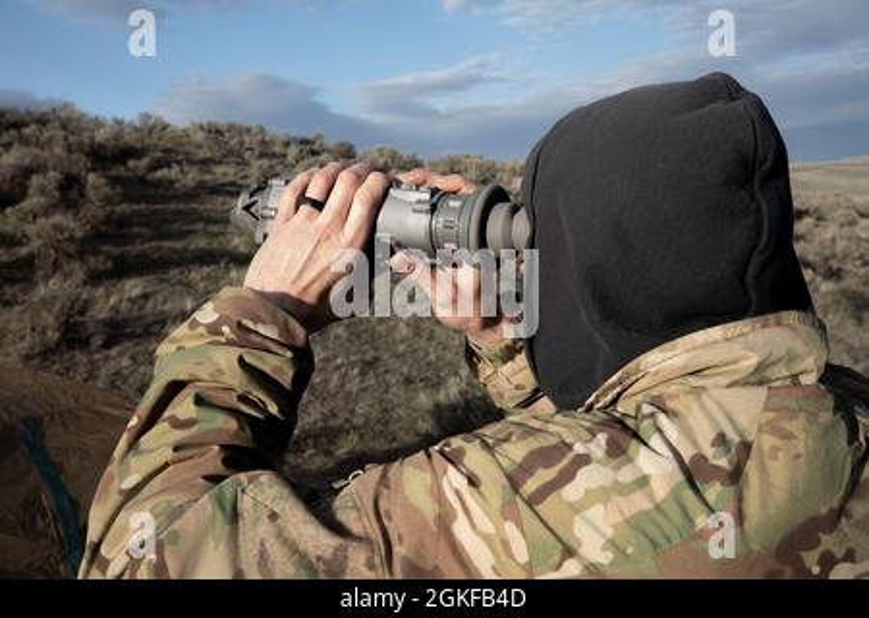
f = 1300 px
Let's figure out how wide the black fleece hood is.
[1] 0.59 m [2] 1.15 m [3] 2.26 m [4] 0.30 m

4

